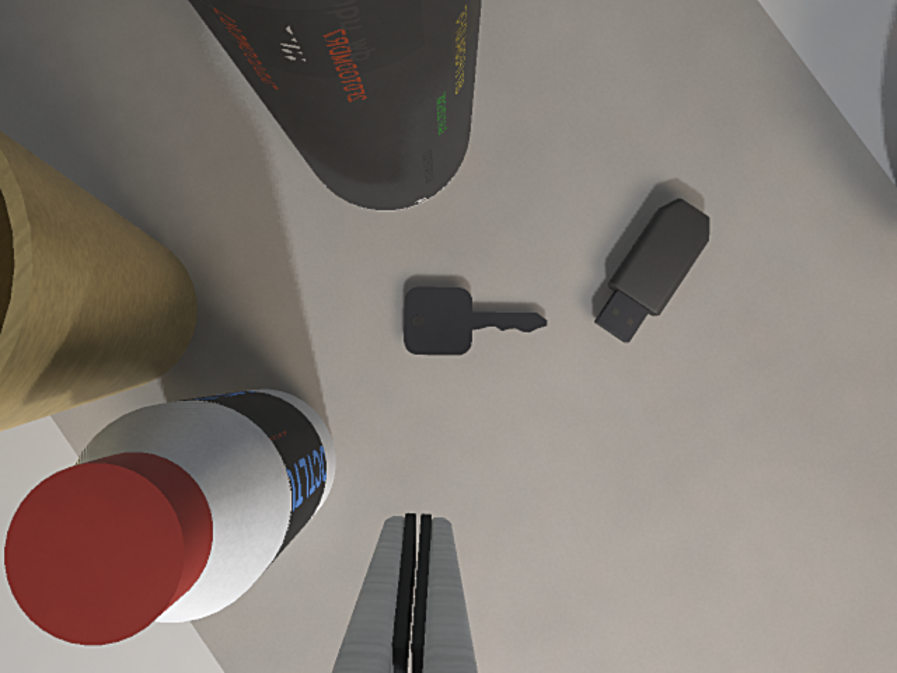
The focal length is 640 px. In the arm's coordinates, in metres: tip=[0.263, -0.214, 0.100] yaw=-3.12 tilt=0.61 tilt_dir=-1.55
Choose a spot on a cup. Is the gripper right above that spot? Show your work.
Cup: at (79, 295)
Going straight down, the gripper lands at: (433, 456)
Error right in the image ~ -0.068 m
Error up in the image ~ 0.040 m
Image right, in the arm's axes = (cos(yaw), sin(yaw)) = (cos(-3.12), sin(-3.12)) = (-1.000, -0.022)
Image up, in the arm's axes = (-sin(yaw), cos(yaw)) = (0.022, -1.000)
Move = error right * image right + error up * image up = -0.068 * (-1.000, -0.022) + 0.040 * (0.022, -1.000) = (0.069, -0.039) m
Goal = tip + move = (0.263, -0.214) + (0.069, -0.039) = (0.332, -0.253) m
Distance to move = sqrt(0.069**2 + (-0.039)**2) = 0.079 m
Lined up (within 0.02 m)? 0.079 >= 0.02, so no
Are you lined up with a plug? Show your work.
Plug: at (653, 268)
Going straight down, the gripper lands at: (433, 456)
Error right in the image ~ 0.065 m
Error up in the image ~ 0.061 m
Image right, in the arm's axes = (cos(yaw), sin(yaw)) = (cos(-3.12), sin(-3.12)) = (-1.000, -0.022)
Image up, in the arm's axes = (-sin(yaw), cos(yaw)) = (0.022, -1.000)
Move = error right * image right + error up * image up = 0.065 * (-1.000, -0.022) + 0.061 * (0.022, -1.000) = (-0.064, -0.062) m
Goal = tip + move = (0.263, -0.214) + (-0.064, -0.062) = (0.199, -0.276) m
Distance to move = sqrt((-0.064)**2 + (-0.062)**2) = 0.089 m
Lined up (within 0.02 m)? 0.089 >= 0.02, so no
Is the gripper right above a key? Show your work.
Key: at (453, 321)
Going straight down, the gripper lands at: (433, 456)
Error right in the image ~ 0.005 m
Error up in the image ~ 0.043 m
Image right, in the arm's axes = (cos(yaw), sin(yaw)) = (cos(-3.12), sin(-3.12)) = (-1.000, -0.022)
Image up, in the arm's axes = (-sin(yaw), cos(yaw)) = (0.022, -1.000)
Move = error right * image right + error up * image up = 0.005 * (-1.000, -0.022) + 0.043 * (0.022, -1.000) = (-0.004, -0.043) m
Goal = tip + move = (0.263, -0.214) + (-0.004, -0.043) = (0.259, -0.257) m
Distance to move = sqrt((-0.004)**2 + (-0.043)**2) = 0.043 m
Lined up (within 0.02 m)? 0.043 >= 0.02, so no
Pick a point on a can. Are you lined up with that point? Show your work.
Can: at (362, 87)
Going straight down, the gripper lands at: (433, 456)
Error right in the image ~ -0.012 m
Error up in the image ~ 0.077 m
Image right, in the arm's axes = (cos(yaw), sin(yaw)) = (cos(-3.12), sin(-3.12)) = (-1.000, -0.022)
Image up, in the arm's axes = (-sin(yaw), cos(yaw)) = (0.022, -1.000)
Move = error right * image right + error up * image up = -0.012 * (-1.000, -0.022) + 0.077 * (0.022, -1.000) = (0.014, -0.077) m
Goal = tip + move = (0.263, -0.214) + (0.014, -0.077) = (0.277, -0.291) m
Distance to move = sqrt(0.014**2 + (-0.077)**2) = 0.078 m
Lined up (within 0.02 m)? 0.078 >= 0.02, so no
